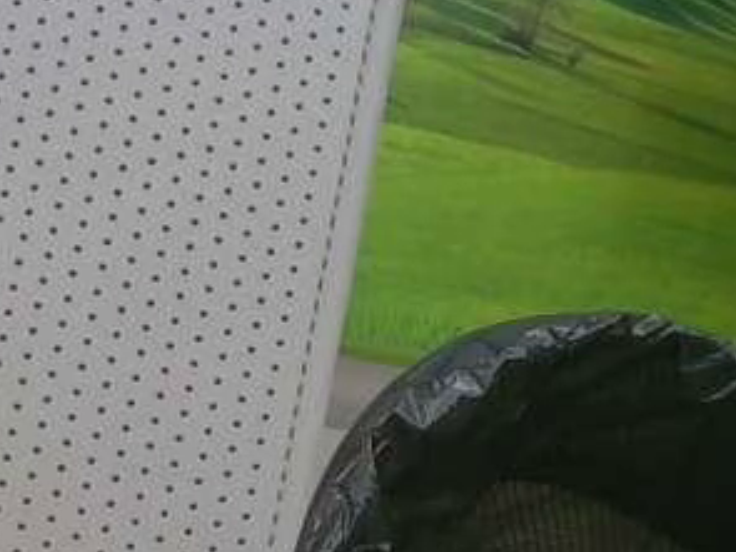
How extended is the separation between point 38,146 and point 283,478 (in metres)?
0.261

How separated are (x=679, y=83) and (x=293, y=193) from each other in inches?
32.46

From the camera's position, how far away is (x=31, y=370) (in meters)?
0.591

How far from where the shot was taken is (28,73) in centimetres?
62.1

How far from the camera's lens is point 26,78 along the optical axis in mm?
620

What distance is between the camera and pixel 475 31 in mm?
1276

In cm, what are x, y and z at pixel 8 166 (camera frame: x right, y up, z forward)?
(-22.6, 6.9, 60.9)

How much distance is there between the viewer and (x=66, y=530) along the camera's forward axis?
579 millimetres

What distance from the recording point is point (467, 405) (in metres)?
0.237

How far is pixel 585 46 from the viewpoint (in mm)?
1306

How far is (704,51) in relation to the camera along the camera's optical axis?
134.1cm

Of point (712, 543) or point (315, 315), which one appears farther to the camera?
point (315, 315)

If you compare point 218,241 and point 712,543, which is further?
point 218,241

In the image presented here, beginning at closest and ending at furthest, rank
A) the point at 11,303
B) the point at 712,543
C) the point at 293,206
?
the point at 712,543 < the point at 11,303 < the point at 293,206

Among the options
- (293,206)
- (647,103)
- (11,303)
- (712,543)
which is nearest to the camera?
(712,543)

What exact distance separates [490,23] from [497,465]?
1078mm

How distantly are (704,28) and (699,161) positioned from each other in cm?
16.8

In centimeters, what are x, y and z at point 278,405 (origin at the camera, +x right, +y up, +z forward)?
(-5.8, -8.3, 62.3)

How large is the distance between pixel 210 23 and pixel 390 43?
0.400ft

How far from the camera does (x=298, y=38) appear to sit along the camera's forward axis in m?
0.665

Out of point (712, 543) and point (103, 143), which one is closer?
point (712, 543)

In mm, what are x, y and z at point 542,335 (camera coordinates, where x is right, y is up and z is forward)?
(43, -16, 254)

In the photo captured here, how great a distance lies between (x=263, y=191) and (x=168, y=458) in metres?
0.182
